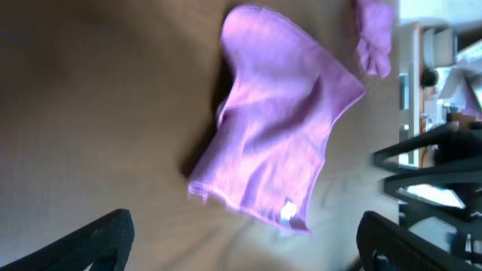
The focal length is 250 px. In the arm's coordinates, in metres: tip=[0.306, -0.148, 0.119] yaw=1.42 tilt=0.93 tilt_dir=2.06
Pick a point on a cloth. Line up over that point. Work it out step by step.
Cloth: pixel (295, 90)
Where the gripper would land: (115, 184)
Gap right in the image ~ 0.232 m
Gap up in the image ~ 0.110 m
Image right, in the arm's axes = (cos(yaw), sin(yaw)) = (cos(1.42), sin(1.42)) = (0.150, 0.989)
Image up, in the arm's axes = (-sin(yaw), cos(yaw)) = (-0.989, 0.150)
Move = gap right * image right + gap up * image up = 0.232 * (0.150, 0.989) + 0.110 * (-0.989, 0.150) = (-0.074, 0.246) m
Goal = tip + move = (0.306, -0.148) + (-0.074, 0.246) = (0.232, 0.098) m
Distance to move = sqrt((-0.074)**2 + 0.246**2) = 0.257 m
Lined up before the move (within 0.02 m)? 0.257 >= 0.02, so no
